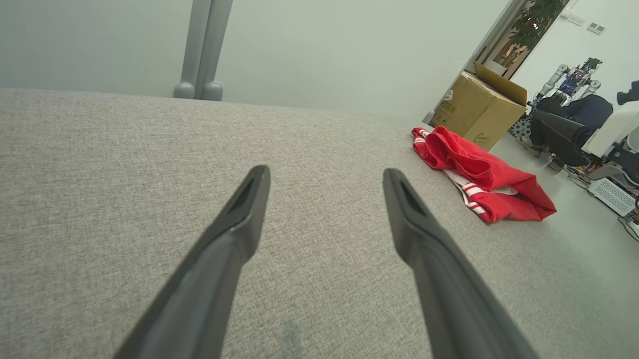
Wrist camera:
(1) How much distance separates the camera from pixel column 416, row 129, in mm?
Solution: 422
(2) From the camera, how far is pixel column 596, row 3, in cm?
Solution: 229.5
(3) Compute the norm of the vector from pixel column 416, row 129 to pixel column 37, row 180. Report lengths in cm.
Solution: 41.2
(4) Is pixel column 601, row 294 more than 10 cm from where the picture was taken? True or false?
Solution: true
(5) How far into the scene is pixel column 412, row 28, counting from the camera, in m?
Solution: 0.716
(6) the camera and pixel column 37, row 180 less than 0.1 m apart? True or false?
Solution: false
